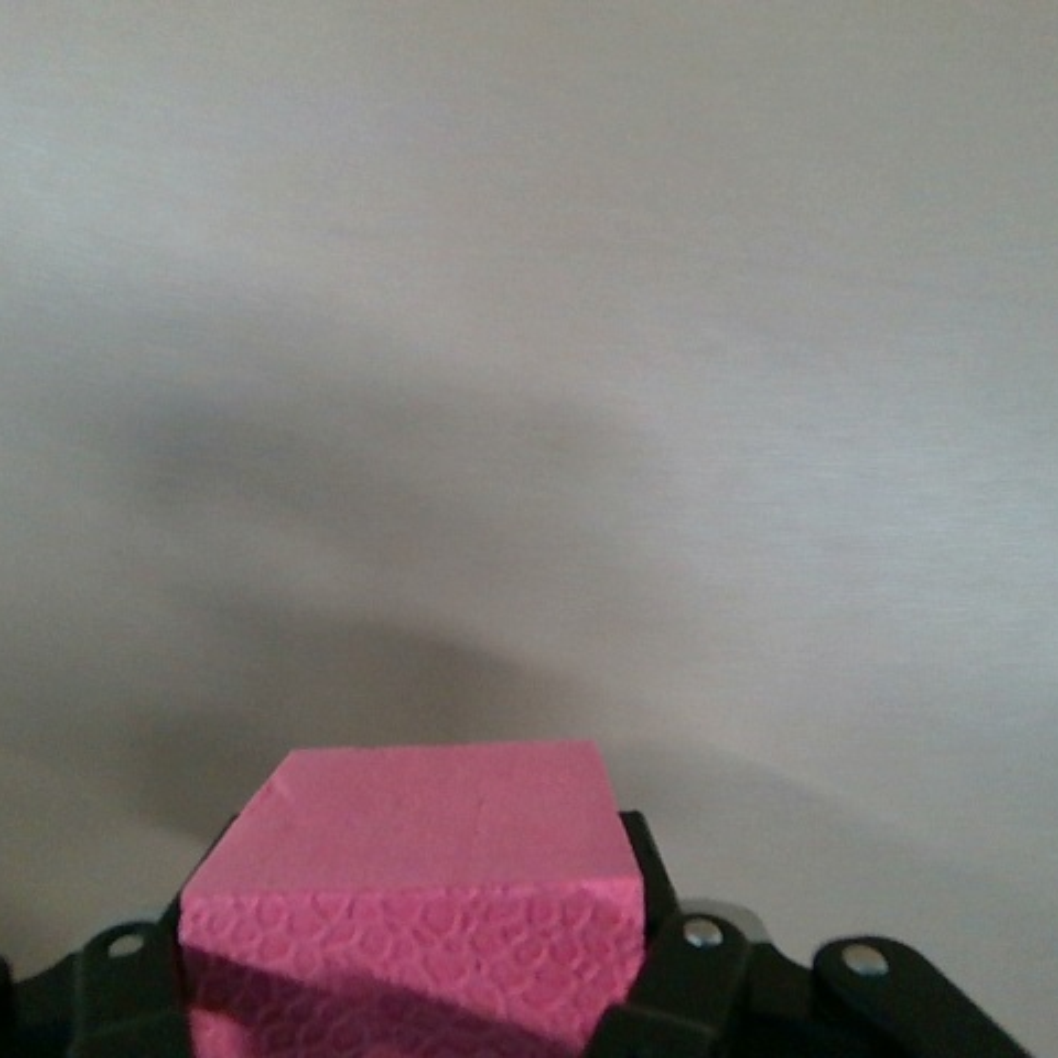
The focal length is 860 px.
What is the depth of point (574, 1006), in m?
0.107
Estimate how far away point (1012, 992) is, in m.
0.220
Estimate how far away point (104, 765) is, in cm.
23.8
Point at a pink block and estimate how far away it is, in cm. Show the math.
Pixel: (428, 902)
Endpoints: (181, 900), (642, 900)
Apparent size = 642 - 181 = 461 px
Physical size ≈ 5.9 cm
Depth = focal length × physical size / apparent size = 860 × 5.9 / 461 = 11.0 cm
